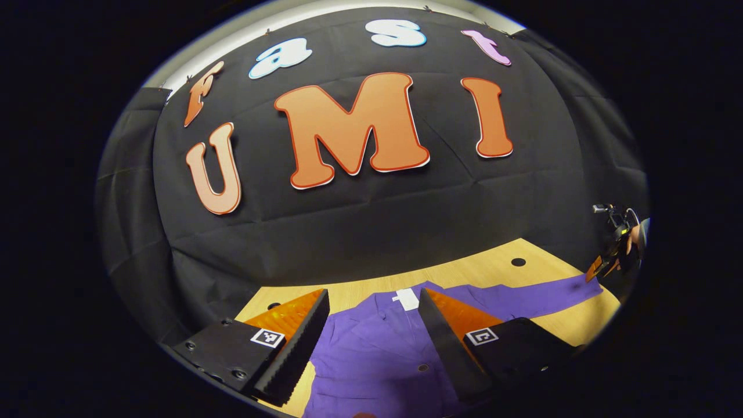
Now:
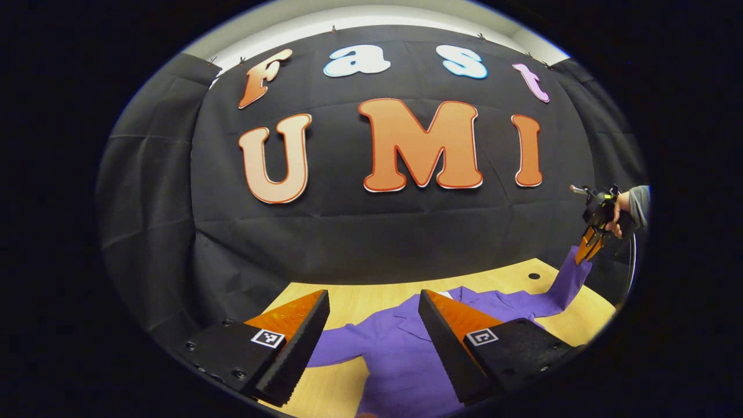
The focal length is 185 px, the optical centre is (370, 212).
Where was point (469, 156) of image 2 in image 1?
[408, 131]
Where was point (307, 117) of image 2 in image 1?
[230, 125]
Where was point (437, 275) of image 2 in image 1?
[405, 268]
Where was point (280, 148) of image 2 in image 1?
[215, 160]
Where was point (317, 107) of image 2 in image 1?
[241, 113]
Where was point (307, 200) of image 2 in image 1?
[246, 207]
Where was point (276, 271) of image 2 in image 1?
[246, 278]
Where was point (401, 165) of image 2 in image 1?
[326, 155]
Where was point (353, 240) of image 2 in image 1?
[298, 241]
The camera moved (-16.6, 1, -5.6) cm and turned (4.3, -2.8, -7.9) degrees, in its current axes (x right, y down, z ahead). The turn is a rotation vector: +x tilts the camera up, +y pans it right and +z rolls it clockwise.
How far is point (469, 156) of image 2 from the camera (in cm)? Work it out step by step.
Same point in image 1: (408, 131)
Lens distortion: too large to triangulate
Estimated depth ≈ 51.2 cm
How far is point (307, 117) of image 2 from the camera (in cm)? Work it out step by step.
Same point in image 1: (230, 125)
Lens distortion: too large to triangulate
Estimated depth ≈ 49.6 cm
